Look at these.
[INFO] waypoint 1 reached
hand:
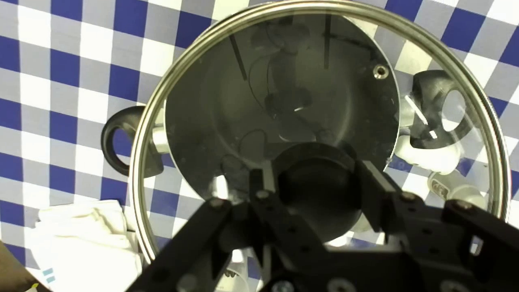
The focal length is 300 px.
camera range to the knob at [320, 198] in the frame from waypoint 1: 153 mm.
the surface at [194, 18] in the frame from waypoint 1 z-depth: 370 mm.
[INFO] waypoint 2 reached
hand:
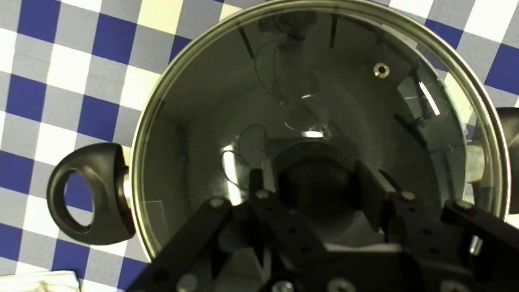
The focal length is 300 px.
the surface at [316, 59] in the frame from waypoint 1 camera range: 204 mm.
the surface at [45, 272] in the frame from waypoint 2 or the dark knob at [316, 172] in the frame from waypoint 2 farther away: The surface at [45, 272] in the frame from waypoint 2.
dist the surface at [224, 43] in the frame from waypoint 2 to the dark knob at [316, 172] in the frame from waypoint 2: 114 mm.
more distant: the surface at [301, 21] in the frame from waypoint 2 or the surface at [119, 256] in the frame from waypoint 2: The surface at [119, 256] in the frame from waypoint 2.
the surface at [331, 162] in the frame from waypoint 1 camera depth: 156 mm.
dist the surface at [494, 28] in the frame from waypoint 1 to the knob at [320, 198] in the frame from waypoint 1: 370 mm.
